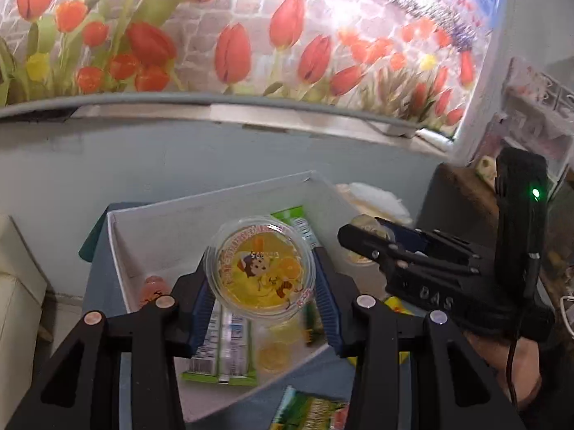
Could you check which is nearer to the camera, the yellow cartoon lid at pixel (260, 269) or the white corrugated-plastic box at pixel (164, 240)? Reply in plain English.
Of the yellow cartoon lid at pixel (260, 269) and the white corrugated-plastic box at pixel (164, 240), nearest the camera position is the yellow cartoon lid.
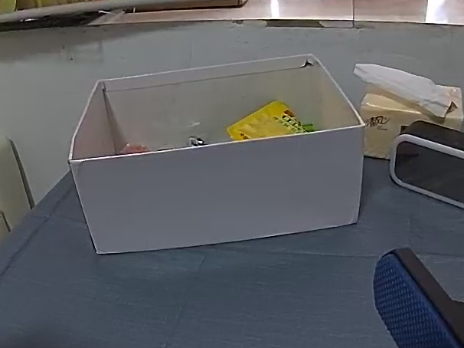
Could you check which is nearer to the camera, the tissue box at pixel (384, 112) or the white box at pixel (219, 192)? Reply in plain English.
Of the tissue box at pixel (384, 112) and the white box at pixel (219, 192), nearest the camera position is the white box.
